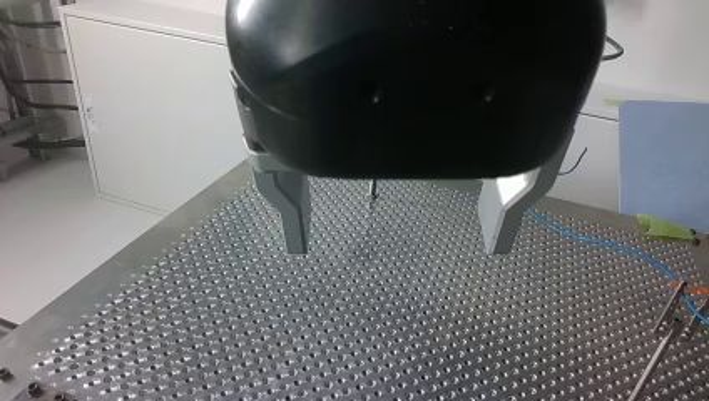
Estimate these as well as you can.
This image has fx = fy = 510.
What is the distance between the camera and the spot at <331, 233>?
That's 75.8 cm.

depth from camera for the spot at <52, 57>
Somewhere near 204.6 cm.

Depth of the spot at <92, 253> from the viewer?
Its depth is about 175.3 cm.

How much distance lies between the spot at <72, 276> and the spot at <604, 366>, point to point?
Around 160.5 cm, point to point.

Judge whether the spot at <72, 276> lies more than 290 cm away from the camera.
nope

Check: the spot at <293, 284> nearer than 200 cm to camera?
yep

